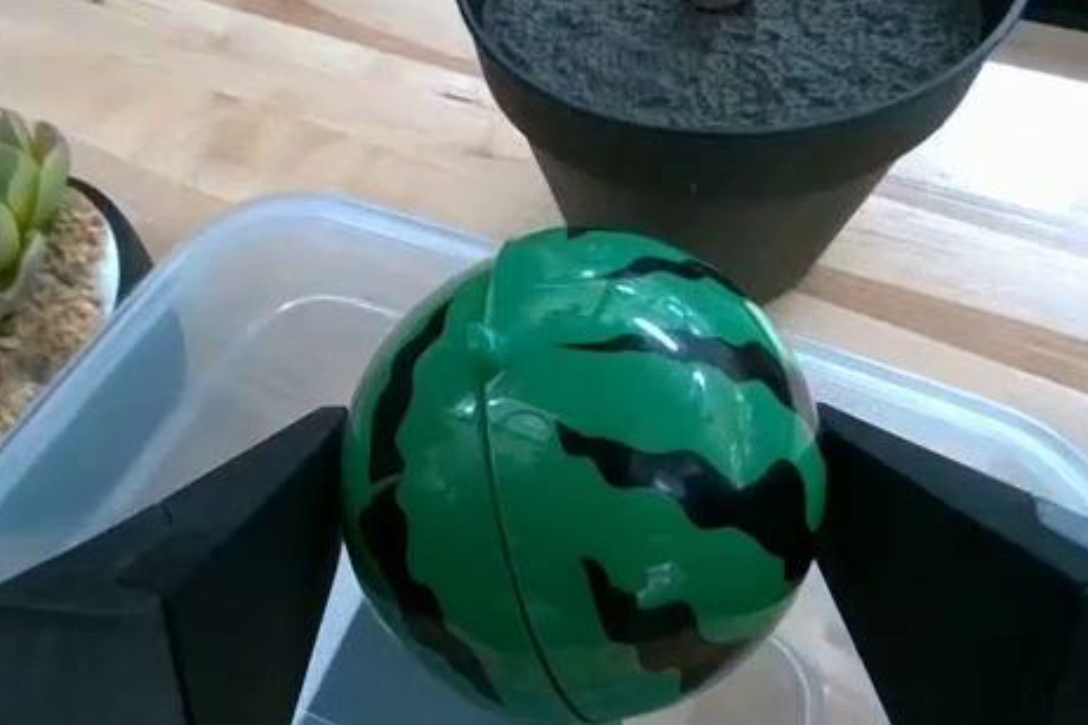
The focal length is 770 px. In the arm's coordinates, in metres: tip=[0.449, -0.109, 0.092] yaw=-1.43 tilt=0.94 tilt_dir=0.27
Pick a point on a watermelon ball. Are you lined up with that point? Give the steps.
Watermelon ball: pixel (582, 474)
Spot straight below the gripper: (581, 436)
Error right in the image ≈ 0.002 m
Error up in the image ≈ -0.016 m
Image right, in the arm's axes = (cos(yaw), sin(yaw)) = (cos(-1.43), sin(-1.43)) = (0.140, -0.990)
Image up, in the arm's axes = (-sin(yaw), cos(yaw)) = (0.990, 0.140)
Move = error right × image right + error up × image up = 0.002 × (0.140, -0.990) + (-0.016) × (0.990, 0.140) = (-0.016, -0.004) m
Goal = tip + move = (0.449, -0.109) + (-0.016, -0.004) = (0.433, -0.113) m
Distance to move = √((-0.016)² + (-0.004)²) = 0.016 m
Lined up (within 0.02 m)? 0.016 < 0.02, so yes
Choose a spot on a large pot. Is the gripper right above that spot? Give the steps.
Large pot: pixel (745, 196)
Spot straight below the gripper: (581, 436)
Error right in the image ≈ 0.034 m
Error up in the image ≈ 0.059 m
Image right, in the arm's axes = (cos(yaw), sin(yaw)) = (cos(-1.43), sin(-1.43)) = (0.140, -0.990)
Image up, in the arm's axes = (-sin(yaw), cos(yaw)) = (0.990, 0.140)
Move = error right × image right + error up × image up = 0.034 × (0.140, -0.990) + 0.059 × (0.990, 0.140) = (0.063, -0.025) m
Goal = tip + move = (0.449, -0.109) + (0.063, -0.025) = (0.512, -0.134) m
Distance to move = √(0.063² + (-0.025)²) = 0.068 m
Lined up (within 0.02 m)? 0.068 ≥ 0.02, so no
